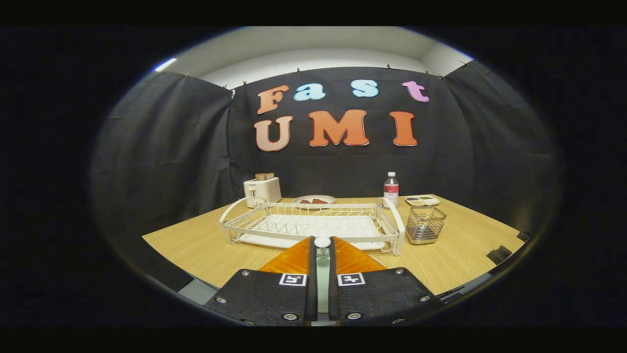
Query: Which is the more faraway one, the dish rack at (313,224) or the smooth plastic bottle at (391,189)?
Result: the smooth plastic bottle
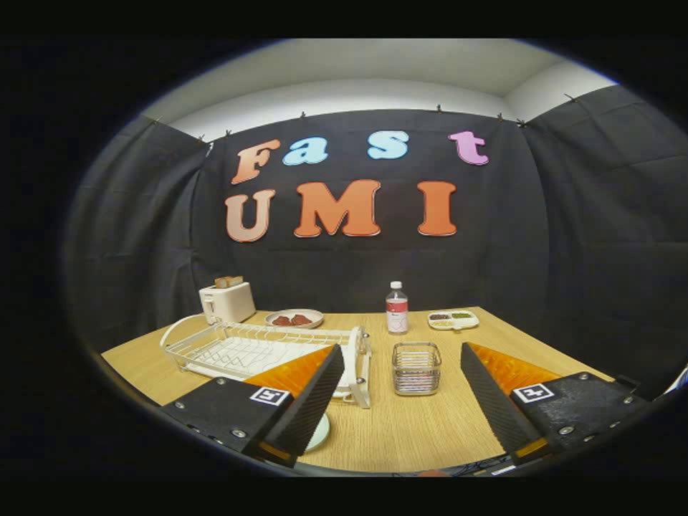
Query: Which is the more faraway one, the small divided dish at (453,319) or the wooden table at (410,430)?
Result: the small divided dish
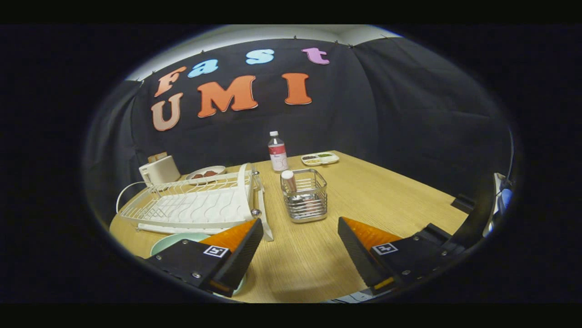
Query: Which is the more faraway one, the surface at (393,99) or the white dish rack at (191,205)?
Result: the surface at (393,99)
